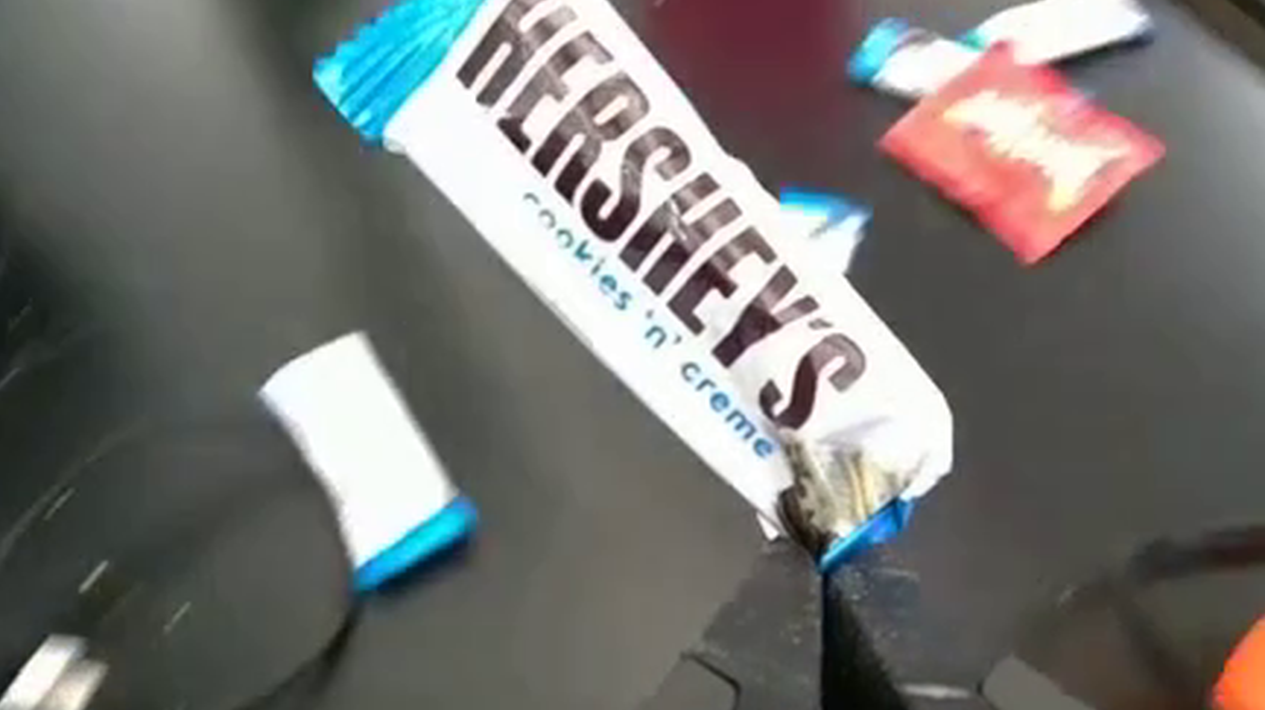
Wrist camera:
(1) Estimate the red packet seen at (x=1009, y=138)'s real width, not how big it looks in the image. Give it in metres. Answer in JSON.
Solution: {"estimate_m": 0.083}
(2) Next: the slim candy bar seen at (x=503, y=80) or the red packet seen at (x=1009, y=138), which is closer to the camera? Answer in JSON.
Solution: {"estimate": "slim candy bar"}
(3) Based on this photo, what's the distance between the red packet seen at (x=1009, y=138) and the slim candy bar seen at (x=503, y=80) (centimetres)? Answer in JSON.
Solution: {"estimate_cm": 32.7}
